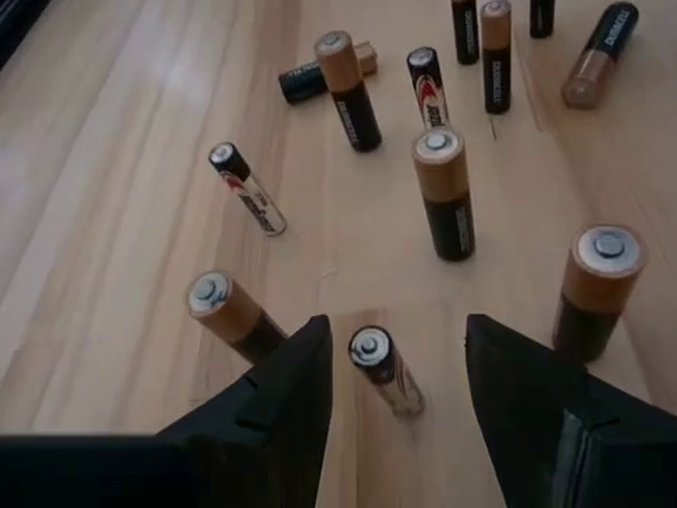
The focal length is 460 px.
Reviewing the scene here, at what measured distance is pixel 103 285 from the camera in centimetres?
20.2

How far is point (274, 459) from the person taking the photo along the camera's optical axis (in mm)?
59

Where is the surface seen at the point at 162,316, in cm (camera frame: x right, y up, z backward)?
(-6.9, -2.5, -18.1)

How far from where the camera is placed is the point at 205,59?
28.7 cm

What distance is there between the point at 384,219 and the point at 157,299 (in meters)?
0.097

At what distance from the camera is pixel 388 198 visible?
178 millimetres

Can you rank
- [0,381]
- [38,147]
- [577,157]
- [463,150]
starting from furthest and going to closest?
[38,147] → [0,381] → [577,157] → [463,150]

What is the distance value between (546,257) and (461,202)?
3.8 cm

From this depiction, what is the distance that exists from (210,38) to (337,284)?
0.724ft

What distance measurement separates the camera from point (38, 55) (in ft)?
1.245

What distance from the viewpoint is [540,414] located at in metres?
0.068

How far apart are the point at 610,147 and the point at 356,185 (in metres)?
0.094

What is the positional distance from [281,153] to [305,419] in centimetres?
15.9

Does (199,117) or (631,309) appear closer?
(631,309)

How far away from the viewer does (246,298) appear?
12.0 centimetres

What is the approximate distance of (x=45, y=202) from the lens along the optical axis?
25.4cm

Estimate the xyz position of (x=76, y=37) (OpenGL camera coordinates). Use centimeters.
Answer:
(-21.5, 17.8, -37.8)

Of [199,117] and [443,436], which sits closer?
[443,436]

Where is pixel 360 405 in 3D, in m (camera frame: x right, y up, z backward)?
(0.007, -0.046, -0.137)

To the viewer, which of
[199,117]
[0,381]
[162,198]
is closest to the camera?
[0,381]

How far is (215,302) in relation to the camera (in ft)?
0.370

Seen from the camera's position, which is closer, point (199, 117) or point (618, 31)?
point (618, 31)

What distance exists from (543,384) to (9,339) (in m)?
0.221
